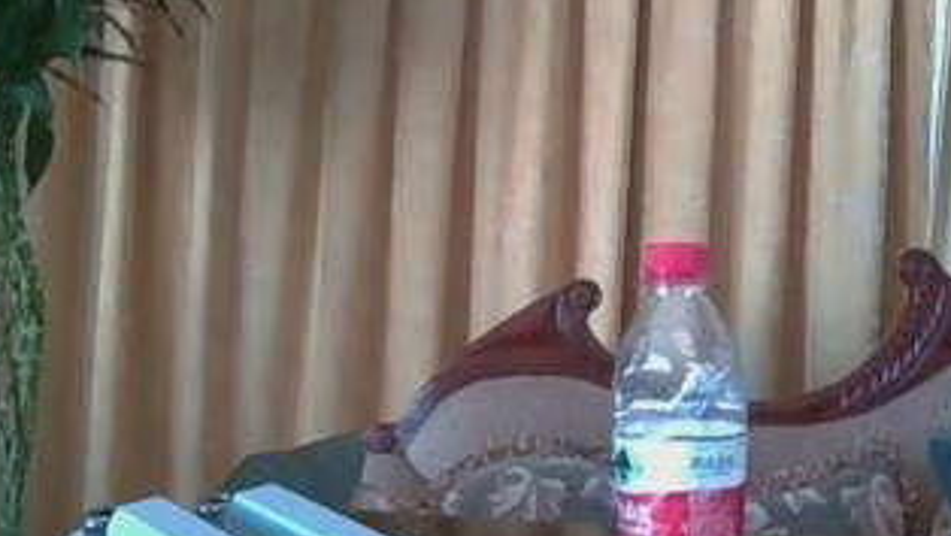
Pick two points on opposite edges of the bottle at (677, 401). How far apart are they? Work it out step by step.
True size: about 6.3 cm
Edge pixels: (613, 401), (746, 401)
Size in pixels = 746 - 613 = 133 px
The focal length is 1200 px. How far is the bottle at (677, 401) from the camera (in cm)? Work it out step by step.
Distance from the camera = focal length * true size / size in pixels = 1200 * 6.3 / 133 = 56.8 cm
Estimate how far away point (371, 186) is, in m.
2.580
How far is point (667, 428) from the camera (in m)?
0.557
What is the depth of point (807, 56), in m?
2.553
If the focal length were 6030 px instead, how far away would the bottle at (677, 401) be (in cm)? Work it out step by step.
Distance from the camera = focal length * true size / size in pixels = 6030 * 6.3 / 133 = 285.6 cm
